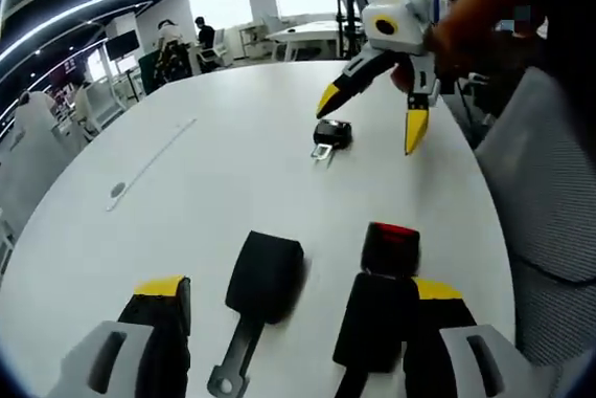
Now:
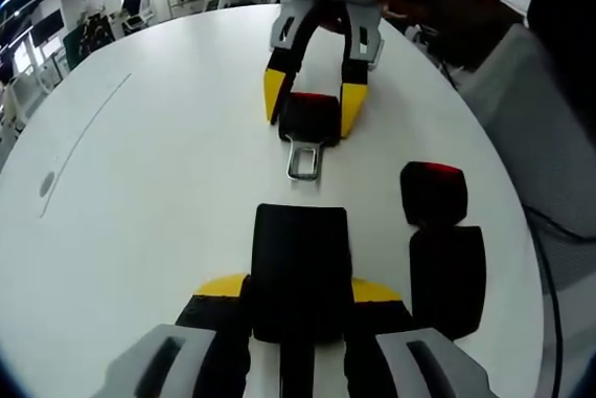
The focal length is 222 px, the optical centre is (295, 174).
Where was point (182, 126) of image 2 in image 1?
[233, 168]
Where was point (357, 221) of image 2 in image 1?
[331, 253]
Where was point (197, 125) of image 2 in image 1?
[243, 169]
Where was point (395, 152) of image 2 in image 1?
[384, 206]
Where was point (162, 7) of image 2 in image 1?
[235, 45]
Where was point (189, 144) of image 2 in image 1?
[235, 182]
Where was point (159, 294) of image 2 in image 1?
[189, 271]
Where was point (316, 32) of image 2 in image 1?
[357, 93]
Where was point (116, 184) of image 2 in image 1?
[179, 199]
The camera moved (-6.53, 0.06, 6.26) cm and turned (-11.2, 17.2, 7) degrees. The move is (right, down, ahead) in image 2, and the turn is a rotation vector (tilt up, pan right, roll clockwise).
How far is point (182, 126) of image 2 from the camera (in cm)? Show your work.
In image 1: (233, 168)
Lens distortion: too large to triangulate
Depth by eye ≈ 20.7 cm
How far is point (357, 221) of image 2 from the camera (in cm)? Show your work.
In image 1: (331, 253)
Lens distortion: small
Without the rotation = (331, 253) rotated by (11.2, -17.2, -7) degrees = (270, 205)
Disparity in x = 270 - 357 = -87 px
Pixels from centre = 270 - 295 = -25 px
Depth = (focal length · move right - pixels from centre · move ahead) / disparity = (222 · (-6.53) - (-25) · 6.26) / (-87) = (-1449.66 - (-156.5)) / (-87) = -1293.16 / (-87) = 14.9 cm
